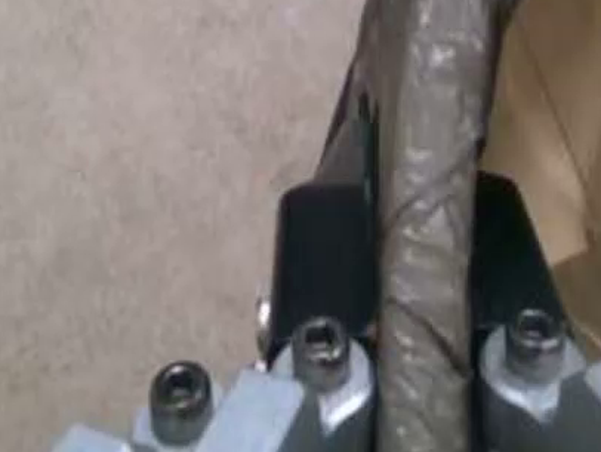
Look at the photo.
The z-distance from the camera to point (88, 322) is 64.7 cm.
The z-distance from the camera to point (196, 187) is 71.0 cm.
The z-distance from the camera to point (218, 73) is 78.6 cm.
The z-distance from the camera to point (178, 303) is 64.8 cm.
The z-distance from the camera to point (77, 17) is 85.9 cm.
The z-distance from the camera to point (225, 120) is 75.2 cm.
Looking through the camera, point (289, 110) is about 75.0 cm away.
